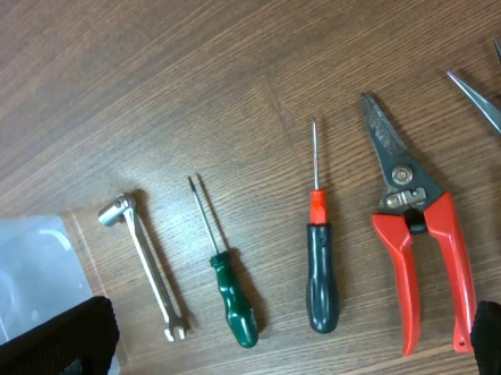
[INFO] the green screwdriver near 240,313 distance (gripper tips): 191 millimetres
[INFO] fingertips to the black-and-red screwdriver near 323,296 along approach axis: 120 millimetres
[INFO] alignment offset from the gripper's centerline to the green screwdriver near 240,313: left 40 millimetres, down 129 millimetres
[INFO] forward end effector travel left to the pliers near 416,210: 132 millimetres
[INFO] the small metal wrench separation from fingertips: 253 millimetres
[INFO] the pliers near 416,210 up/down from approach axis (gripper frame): down 41 millimetres
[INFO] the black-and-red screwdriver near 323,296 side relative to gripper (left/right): right
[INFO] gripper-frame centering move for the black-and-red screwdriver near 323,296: right 19 millimetres, down 100 millimetres
